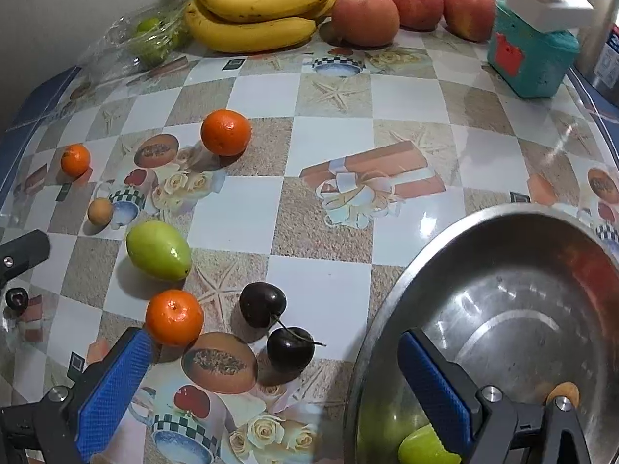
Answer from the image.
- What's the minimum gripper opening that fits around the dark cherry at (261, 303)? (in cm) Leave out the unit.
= 2.7
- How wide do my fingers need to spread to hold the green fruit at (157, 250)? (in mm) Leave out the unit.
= 36
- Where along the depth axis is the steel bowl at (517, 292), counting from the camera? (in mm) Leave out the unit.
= 148
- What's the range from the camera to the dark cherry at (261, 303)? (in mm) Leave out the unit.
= 169
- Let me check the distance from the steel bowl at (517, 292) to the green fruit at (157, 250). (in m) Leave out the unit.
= 0.240
